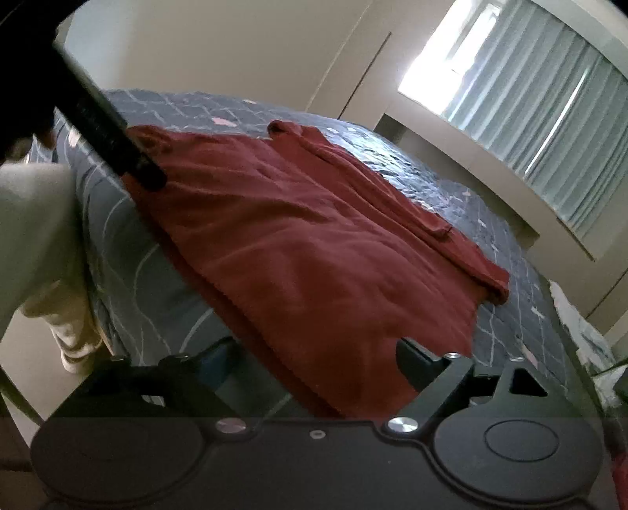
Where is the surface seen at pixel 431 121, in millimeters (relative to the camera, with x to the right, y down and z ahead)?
(754, -1004, 1700)

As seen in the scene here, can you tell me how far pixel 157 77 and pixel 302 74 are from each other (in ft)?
3.473

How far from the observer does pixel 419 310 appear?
0.772ft

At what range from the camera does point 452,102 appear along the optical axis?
1.905 m

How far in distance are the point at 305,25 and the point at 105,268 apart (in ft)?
6.195

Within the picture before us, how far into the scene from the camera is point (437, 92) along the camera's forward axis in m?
1.965

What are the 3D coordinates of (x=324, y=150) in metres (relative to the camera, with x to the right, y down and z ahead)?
(0.009, -0.200, 0.464)

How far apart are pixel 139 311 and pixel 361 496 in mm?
186

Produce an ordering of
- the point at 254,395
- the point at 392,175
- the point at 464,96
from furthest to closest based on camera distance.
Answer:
1. the point at 464,96
2. the point at 392,175
3. the point at 254,395

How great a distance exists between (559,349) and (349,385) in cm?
50.7

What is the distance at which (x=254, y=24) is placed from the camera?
1.104 m

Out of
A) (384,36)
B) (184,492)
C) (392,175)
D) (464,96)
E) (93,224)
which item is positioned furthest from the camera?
(464,96)

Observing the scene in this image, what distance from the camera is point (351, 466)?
43 millimetres

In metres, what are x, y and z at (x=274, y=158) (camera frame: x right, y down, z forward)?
(-0.063, -0.157, 0.390)

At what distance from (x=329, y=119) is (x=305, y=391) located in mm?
1069

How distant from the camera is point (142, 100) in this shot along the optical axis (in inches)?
14.15

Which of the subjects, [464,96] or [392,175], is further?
[464,96]

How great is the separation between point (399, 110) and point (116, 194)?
2.027m

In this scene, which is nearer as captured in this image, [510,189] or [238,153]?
[238,153]

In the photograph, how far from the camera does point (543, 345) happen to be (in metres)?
0.385

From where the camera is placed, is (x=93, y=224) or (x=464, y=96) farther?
(x=464, y=96)

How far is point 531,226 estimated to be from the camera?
1.577 m

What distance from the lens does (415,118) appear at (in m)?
1.747
